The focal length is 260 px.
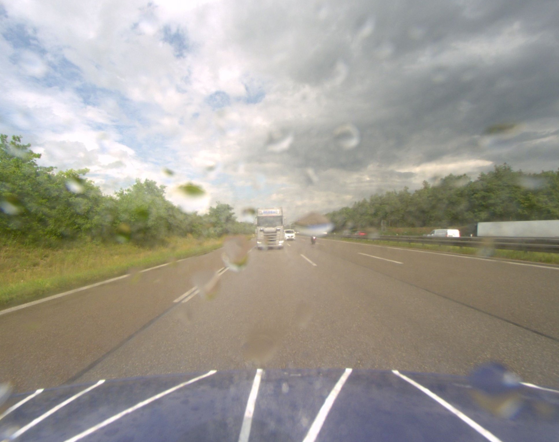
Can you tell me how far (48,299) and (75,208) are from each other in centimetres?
1537

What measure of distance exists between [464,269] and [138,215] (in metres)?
21.9

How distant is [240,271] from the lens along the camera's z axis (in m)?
11.1

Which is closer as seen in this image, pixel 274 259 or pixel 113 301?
pixel 113 301

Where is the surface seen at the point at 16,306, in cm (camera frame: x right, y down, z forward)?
(-647, 209, 584)

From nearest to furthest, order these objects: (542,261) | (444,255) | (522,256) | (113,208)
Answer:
(542,261) → (522,256) → (444,255) → (113,208)

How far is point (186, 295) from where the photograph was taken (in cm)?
683

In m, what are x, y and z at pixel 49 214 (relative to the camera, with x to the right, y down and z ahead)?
(-13.79, -0.38, 14.76)

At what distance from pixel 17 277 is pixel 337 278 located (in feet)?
44.2

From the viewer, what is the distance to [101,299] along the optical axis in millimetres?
6552

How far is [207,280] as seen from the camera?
30.0ft

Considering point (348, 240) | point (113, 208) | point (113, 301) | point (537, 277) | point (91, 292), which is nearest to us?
point (113, 301)

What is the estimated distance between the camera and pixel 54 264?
1323cm

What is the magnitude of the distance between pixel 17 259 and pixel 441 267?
19.8 metres

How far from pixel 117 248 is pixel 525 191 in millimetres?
73245

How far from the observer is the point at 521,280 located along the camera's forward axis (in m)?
8.46

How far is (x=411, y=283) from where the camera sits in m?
8.29

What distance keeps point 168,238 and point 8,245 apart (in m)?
20.3

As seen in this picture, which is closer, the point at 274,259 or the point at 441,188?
the point at 274,259

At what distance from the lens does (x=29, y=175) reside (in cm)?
1494

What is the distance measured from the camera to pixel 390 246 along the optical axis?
2450 cm

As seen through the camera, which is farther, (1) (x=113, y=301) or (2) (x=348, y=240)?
(2) (x=348, y=240)

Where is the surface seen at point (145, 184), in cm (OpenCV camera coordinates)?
(-1708, -461, 3226)
